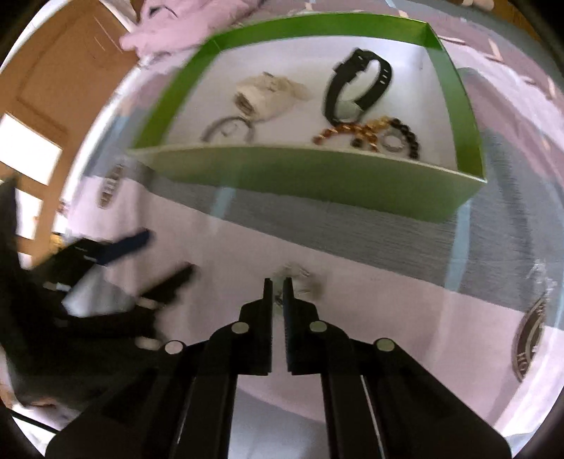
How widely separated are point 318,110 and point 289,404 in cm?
26.4

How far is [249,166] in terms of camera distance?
0.454 feet

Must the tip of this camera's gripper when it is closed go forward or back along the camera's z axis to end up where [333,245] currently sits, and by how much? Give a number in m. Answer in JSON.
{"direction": "forward", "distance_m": 0.026}

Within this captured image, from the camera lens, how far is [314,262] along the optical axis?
0.511 feet

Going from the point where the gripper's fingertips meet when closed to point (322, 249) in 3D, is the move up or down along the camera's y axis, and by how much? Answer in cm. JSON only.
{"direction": "up", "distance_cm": 2.2}

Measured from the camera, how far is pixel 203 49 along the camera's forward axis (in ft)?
0.648

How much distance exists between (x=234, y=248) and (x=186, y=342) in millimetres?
102

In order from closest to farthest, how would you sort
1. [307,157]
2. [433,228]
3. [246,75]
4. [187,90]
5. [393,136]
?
[307,157] → [433,228] → [393,136] → [187,90] → [246,75]

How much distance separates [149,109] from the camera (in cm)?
31.1

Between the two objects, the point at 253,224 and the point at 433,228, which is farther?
the point at 253,224

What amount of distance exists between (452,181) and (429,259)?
0.070m

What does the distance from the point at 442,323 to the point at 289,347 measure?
0.399 feet

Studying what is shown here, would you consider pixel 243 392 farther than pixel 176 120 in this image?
No

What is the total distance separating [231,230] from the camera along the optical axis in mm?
185

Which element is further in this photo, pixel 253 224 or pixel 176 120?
pixel 176 120

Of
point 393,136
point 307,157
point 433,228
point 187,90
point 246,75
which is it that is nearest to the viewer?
point 307,157

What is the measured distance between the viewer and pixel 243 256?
17.5cm

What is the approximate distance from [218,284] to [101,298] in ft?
0.706

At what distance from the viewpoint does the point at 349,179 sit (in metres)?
0.120

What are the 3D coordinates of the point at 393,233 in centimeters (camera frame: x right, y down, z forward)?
(8.3, 0.3, 14.2)

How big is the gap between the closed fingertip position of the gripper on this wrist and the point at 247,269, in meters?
0.049

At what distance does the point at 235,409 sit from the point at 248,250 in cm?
14.6

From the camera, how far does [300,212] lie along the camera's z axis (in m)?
0.169

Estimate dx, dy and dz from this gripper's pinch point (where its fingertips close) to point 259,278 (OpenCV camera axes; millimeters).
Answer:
(-16, 1, 37)

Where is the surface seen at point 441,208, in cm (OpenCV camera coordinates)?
(10.4, -1.3, 11.0)

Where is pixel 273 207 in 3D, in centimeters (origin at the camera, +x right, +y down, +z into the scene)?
(-0.5, -1.9, 17.8)

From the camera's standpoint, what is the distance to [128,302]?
8.02 inches
